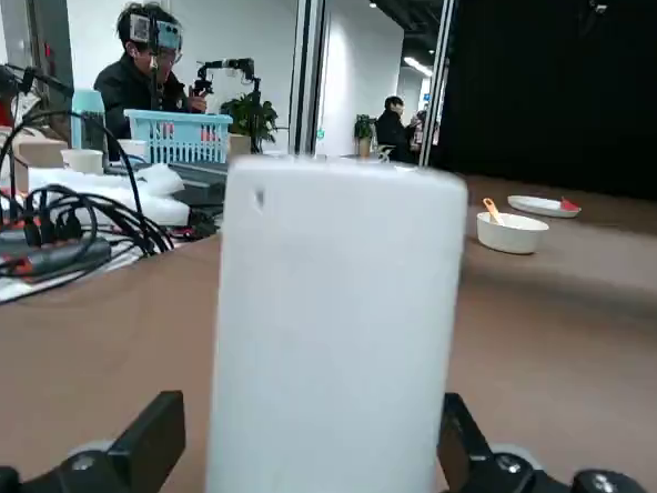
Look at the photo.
Could you check if the surface at column 305, row 483 is closer to the camera than 9 inches? (Y/N)
Answer:
Y
Which one is more distant from the lens: the surface at column 507, row 349 or the surface at column 501, row 69?
Answer:
surface at column 501, row 69
Depth reading at the surface at column 374, row 211? Use inches. No need to be exact.
Answer:
4
Judging from the image, how far is the surface at column 150, row 197 from the surface at column 501, row 69? Use inches. No need to be exact.
Answer:
60
Does the surface at column 167, row 406 or the surface at column 150, row 197 sit farther from the camera?
Answer:
surface at column 150, row 197
At what distance from the camera does the surface at column 448, row 201 appear? Use inches. No need to be exact.
Answer:
4
